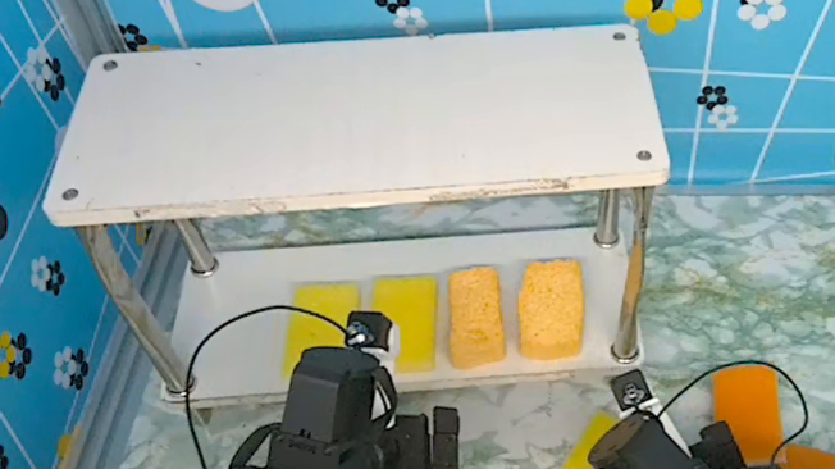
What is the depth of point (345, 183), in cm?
75.5
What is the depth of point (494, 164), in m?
0.773
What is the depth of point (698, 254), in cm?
116.7
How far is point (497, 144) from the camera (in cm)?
78.4
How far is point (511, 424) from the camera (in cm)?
101.5
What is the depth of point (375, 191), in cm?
75.4
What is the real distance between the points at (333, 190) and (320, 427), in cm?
20.2
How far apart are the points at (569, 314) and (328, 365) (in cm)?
37.0
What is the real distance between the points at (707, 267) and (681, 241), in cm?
5.0
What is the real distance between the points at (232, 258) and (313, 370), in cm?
46.8
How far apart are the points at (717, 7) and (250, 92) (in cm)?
53.2
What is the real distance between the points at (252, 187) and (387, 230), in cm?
44.1
